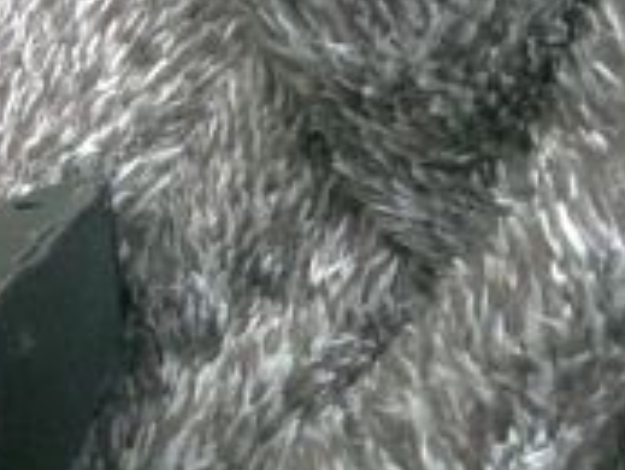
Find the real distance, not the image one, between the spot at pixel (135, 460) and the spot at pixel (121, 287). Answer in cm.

2.1 centimetres

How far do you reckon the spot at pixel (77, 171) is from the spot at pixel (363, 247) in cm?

3.8 centimetres

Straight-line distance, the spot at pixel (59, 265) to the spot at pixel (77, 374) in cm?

1.2 centimetres

